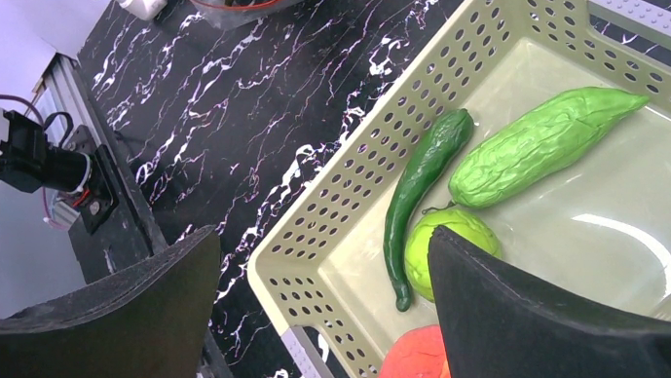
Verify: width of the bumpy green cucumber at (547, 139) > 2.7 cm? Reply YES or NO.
YES

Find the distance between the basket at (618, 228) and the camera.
27.2 cm

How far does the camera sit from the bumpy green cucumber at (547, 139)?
26.9 cm

